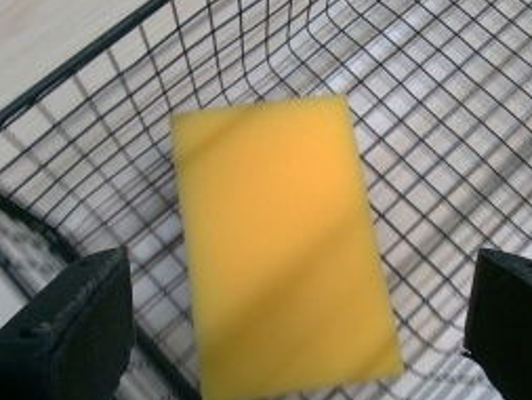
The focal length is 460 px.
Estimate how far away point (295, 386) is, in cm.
14.6
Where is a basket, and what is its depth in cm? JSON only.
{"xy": [528, 100], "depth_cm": 21.1}
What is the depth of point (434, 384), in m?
0.184
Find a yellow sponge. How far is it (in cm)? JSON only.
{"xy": [293, 316], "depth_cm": 15.1}
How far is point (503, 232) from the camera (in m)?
0.198
